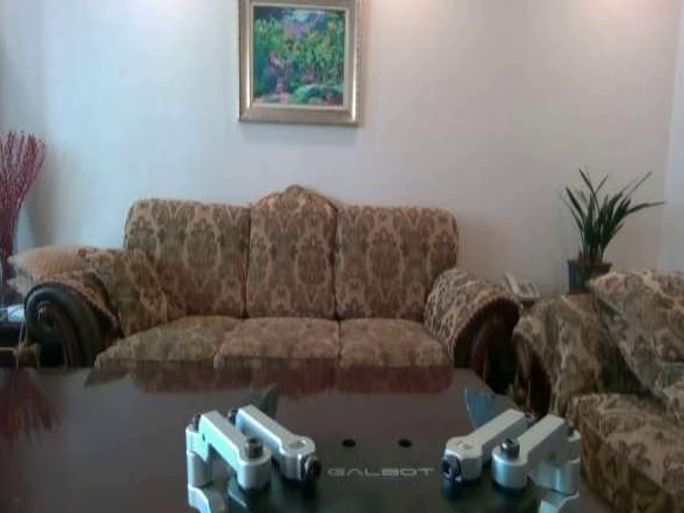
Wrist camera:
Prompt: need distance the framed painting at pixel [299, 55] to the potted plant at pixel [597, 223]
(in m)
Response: About 2.14 m

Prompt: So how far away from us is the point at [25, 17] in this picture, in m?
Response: About 2.56 m

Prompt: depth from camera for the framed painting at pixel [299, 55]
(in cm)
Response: About 260 cm

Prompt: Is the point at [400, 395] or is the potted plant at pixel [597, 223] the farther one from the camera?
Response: The potted plant at pixel [597, 223]

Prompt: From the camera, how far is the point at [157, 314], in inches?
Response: About 80 in

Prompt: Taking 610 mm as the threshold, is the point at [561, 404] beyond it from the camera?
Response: Yes

